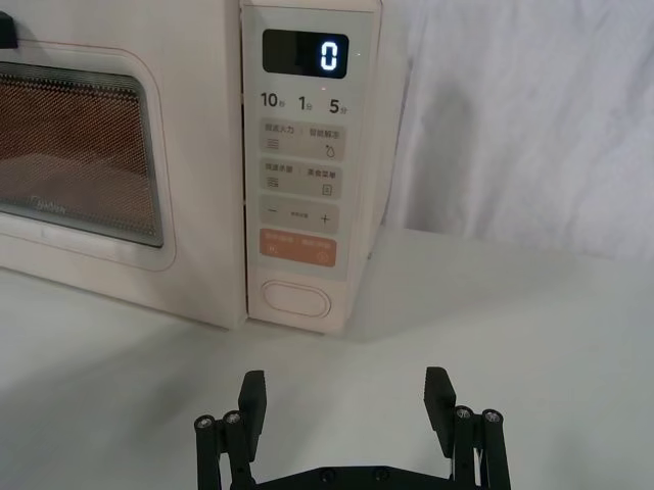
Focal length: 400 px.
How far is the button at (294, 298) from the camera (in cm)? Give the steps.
Physical size ≈ 5.6 cm
Endpoints: (262, 293), (330, 305)
Apparent size = sqrt((330 - 262)^2 + (305 - 293)^2) = 69 px
Depth = focal length * physical size / apparent size = 400 * 5.6 / 69 = 32.5 cm
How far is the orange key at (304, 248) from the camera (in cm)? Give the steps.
Physical size ≈ 5.8 cm
Endpoints: (259, 240), (335, 254)
Apparent size = sqrt((335 - 259)^2 + (254 - 240)^2) = 77 px
Depth = focal length * physical size / apparent size = 400 * 5.8 / 77 = 30.1 cm
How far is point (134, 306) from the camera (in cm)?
36.0
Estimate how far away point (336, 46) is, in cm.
23.2
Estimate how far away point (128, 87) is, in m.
0.275
